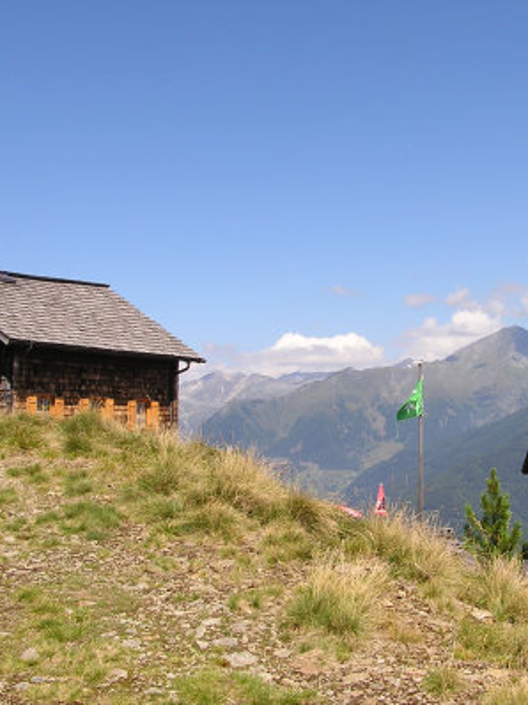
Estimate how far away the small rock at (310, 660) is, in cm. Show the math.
Opposite edges: (291, 663), (326, 663)
Actual span ≈ 30.1 cm
Apparent span = 326 - 291 = 35 px
Focal length ≈ 760 px
Distance from the camera = focal length × actual span / apparent span = 760 × 30.1 / 35 = 653.6 cm
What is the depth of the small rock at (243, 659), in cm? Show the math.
Opposite edges: (225, 661), (257, 659)
Actual span ≈ 27.9 cm
Apparent span = √((257 - 225)² + (661 - 659)²) = 32 px
Distance from the camera = focal length × actual span / apparent span = 760 × 27.9 / 32 = 662.6 cm
